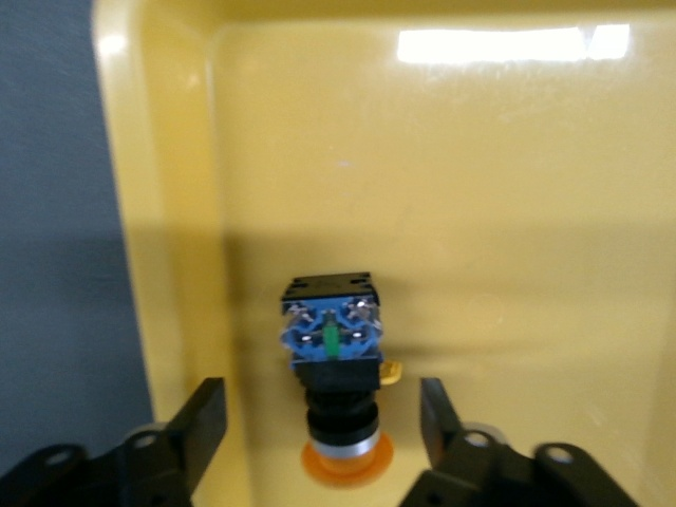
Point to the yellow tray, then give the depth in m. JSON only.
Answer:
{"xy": [527, 211], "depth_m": 0.161}

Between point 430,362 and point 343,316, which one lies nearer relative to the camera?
point 343,316

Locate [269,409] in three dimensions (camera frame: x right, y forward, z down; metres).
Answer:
(-0.032, 0.186, 0.070)

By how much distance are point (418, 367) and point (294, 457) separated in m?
0.074

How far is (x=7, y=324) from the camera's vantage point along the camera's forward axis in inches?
7.27

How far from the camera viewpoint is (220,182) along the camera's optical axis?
159 millimetres

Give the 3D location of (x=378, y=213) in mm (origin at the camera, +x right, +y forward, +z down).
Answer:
(15, 163, -16)

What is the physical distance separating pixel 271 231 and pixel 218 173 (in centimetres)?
3.0

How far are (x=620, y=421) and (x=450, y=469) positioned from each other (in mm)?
138

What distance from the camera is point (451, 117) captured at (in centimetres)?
15.3

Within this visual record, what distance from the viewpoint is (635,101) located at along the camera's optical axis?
151 millimetres

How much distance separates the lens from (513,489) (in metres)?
0.100

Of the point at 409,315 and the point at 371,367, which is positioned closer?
the point at 371,367

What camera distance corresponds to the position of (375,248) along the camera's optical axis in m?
0.166

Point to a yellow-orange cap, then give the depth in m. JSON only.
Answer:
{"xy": [348, 467], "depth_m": 0.156}

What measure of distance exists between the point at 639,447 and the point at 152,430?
207 millimetres

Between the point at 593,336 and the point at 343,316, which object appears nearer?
the point at 343,316

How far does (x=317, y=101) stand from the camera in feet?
0.501

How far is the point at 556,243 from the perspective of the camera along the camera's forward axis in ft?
0.537
